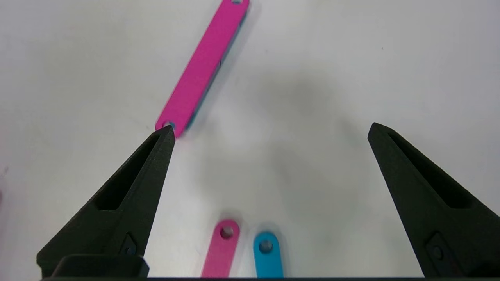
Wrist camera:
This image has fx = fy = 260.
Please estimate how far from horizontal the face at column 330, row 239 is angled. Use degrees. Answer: About 0 degrees
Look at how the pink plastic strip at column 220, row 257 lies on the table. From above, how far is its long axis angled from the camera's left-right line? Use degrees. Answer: About 75 degrees
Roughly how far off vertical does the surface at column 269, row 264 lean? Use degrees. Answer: About 88 degrees
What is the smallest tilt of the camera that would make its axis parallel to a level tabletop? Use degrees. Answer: About 80 degrees
